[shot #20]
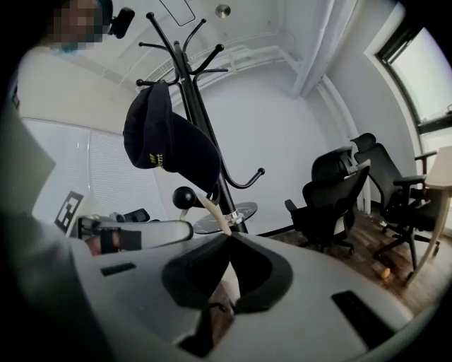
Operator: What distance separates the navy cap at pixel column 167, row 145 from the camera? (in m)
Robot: Depth: 0.14 meters.
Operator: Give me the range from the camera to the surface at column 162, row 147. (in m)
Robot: I'd estimate 0.14 meters.
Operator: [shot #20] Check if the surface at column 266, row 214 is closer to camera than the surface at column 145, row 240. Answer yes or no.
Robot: No.
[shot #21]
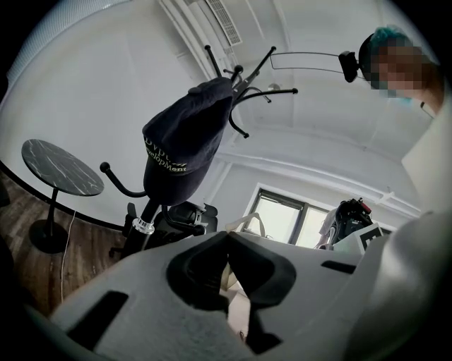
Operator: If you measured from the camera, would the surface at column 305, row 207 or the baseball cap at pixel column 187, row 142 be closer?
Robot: The baseball cap at pixel column 187, row 142, by the look of it.
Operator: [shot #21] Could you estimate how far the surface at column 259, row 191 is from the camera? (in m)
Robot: The camera is 2.03 meters from the surface at column 259, row 191.
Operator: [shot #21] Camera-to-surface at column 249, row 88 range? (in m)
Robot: The depth is 0.34 meters.
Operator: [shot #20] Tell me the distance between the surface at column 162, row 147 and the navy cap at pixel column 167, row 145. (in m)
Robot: The distance is about 0.01 meters.
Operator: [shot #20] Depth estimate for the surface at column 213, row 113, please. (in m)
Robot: It's roughly 1.66 meters from the lens.
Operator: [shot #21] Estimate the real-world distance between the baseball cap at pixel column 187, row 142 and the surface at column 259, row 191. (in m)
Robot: I'd say 2.03 meters.
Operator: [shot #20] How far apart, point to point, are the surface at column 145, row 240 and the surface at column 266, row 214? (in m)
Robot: Close to 1.59 meters.
